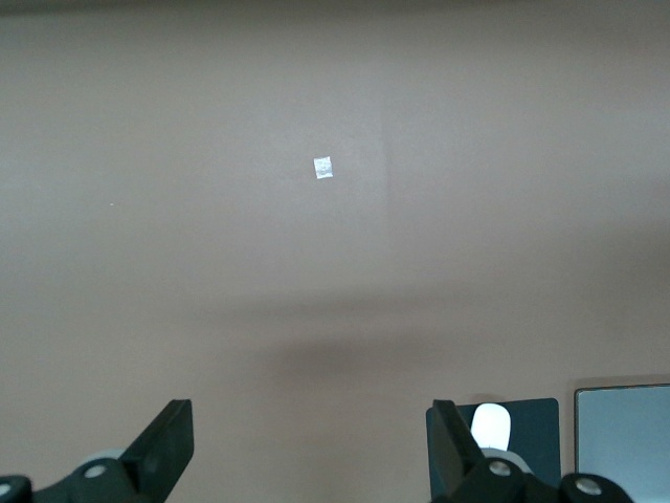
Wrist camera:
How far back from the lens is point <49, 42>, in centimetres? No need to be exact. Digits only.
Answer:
59
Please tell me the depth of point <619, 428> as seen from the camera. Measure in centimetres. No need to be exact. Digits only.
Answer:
63
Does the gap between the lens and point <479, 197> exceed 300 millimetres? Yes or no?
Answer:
Yes.
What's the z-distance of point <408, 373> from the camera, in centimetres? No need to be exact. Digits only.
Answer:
63
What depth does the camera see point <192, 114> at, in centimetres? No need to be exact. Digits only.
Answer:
59
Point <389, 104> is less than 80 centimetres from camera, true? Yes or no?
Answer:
Yes.
